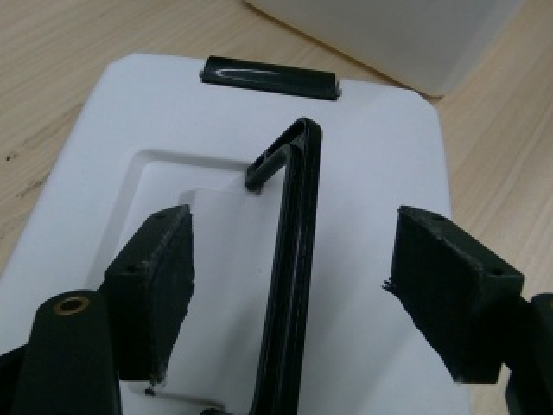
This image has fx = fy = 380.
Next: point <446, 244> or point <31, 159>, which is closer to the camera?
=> point <446, 244>
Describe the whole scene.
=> A black two-fingered gripper is open on either side of a raised black handle on a white lid. A shiny dark strip sits along the lid's far edge. The lid rests on a light wood-look surface, with part of another pale object behind it.
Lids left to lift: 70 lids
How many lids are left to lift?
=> 70 lids
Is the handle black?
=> Yes, it is black.
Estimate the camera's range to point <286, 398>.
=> 8.7 cm
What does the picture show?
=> A robot gripper's black jaws are positioned around the black handle of a white lid on a wood-look surface.
